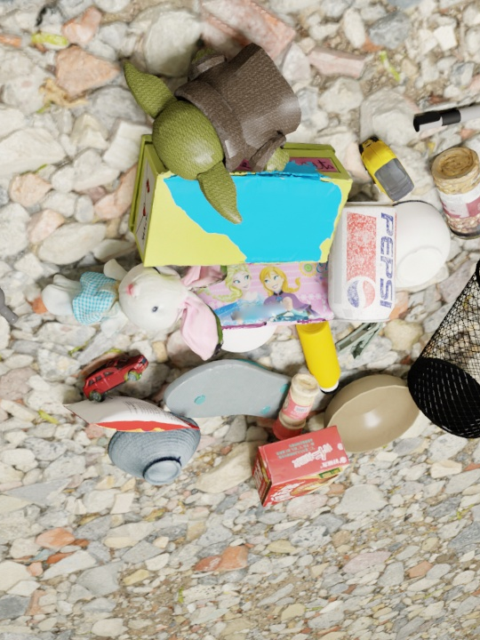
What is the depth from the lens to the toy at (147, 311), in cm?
89.6
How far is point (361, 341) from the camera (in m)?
1.124
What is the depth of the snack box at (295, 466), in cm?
119.8
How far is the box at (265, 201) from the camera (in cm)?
88.5
